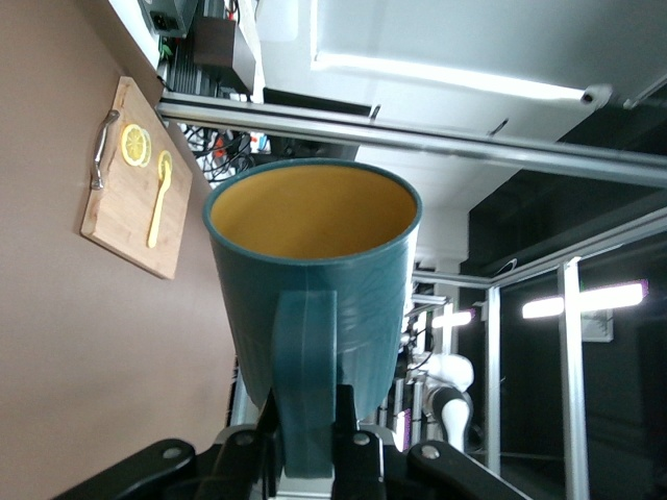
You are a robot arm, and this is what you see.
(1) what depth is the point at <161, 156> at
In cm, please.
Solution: 70.0 centimetres
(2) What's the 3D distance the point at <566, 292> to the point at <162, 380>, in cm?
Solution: 119.4 centimetres
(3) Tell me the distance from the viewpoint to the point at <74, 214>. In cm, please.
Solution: 49.7 centimetres
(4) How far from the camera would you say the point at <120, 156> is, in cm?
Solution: 56.6 centimetres
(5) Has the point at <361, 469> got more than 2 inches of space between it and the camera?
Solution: Yes
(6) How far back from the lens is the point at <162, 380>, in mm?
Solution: 874 millimetres
